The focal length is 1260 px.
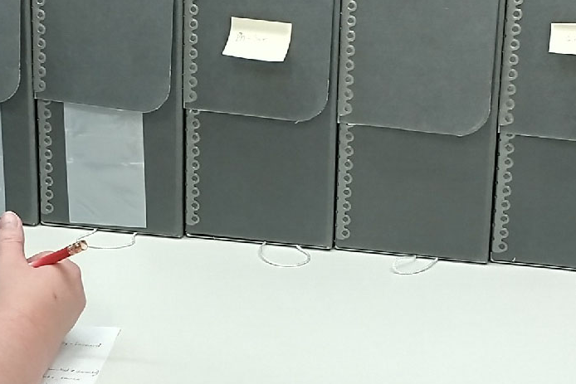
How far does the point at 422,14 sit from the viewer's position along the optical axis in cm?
120

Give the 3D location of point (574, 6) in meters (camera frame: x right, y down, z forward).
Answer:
(0.26, -0.17, 1.16)

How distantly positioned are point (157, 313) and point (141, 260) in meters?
0.11

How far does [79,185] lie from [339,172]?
276mm

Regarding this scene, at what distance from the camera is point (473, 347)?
3.75 feet

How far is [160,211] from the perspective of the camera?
4.33 ft

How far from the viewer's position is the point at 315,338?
1.15m

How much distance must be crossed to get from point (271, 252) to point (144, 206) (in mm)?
143

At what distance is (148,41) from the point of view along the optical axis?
1.25 meters

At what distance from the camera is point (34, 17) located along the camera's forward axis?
4.16 feet

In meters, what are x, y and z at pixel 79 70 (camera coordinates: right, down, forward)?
(-0.21, -0.12, 1.27)

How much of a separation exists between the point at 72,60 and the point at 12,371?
0.39m

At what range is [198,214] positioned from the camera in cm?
132

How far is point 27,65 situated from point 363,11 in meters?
0.35

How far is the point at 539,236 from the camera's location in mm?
1257

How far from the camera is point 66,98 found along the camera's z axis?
1.29 m

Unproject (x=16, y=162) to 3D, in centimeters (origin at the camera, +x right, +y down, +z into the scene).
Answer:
(-28, -3, 132)

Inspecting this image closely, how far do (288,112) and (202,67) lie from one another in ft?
0.31
